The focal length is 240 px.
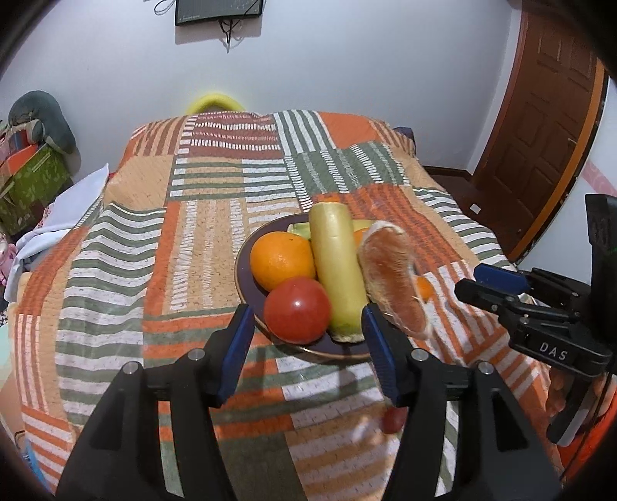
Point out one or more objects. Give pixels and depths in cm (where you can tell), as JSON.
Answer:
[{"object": "red tomato", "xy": [297, 315], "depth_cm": 14.9}, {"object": "dark round plate", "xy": [241, 269], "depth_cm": 21.3}, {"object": "wooden door", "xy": [540, 135]}, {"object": "peeled pomelo wedge", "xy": [393, 281], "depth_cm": 16.7}, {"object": "bedspread", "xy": [192, 231], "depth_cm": 27.2}]

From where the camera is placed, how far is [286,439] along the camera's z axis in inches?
5.25

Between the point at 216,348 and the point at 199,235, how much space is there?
221mm

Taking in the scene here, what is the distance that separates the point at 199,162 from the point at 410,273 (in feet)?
1.182

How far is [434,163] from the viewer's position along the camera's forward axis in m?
1.667

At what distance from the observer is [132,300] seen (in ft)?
0.611

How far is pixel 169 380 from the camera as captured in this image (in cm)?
6.2

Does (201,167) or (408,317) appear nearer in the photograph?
(408,317)

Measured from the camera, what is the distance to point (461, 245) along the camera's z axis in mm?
300

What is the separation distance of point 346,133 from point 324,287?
1.304ft

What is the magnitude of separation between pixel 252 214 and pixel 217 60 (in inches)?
41.10

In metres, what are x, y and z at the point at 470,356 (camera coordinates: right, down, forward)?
(0.175, 0.118, 0.195)

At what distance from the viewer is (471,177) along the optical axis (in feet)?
5.767

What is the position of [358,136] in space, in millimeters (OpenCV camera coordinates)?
(102, -238, 456)

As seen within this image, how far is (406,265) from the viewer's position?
0.154m

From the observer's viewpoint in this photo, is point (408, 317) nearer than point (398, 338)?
No

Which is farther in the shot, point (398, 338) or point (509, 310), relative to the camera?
point (509, 310)

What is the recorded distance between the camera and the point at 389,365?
0.236 ft
